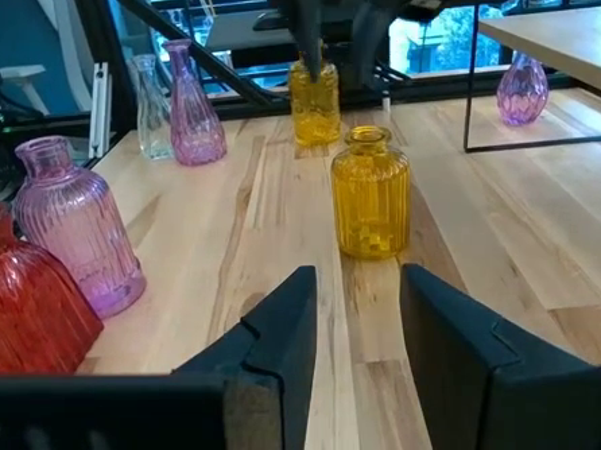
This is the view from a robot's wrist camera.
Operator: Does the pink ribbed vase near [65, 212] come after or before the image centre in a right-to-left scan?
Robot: after
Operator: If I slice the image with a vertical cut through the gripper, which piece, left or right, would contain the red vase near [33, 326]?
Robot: left
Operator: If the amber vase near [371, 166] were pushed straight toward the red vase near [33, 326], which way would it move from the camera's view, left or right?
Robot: left
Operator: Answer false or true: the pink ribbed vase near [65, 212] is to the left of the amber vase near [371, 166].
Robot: true
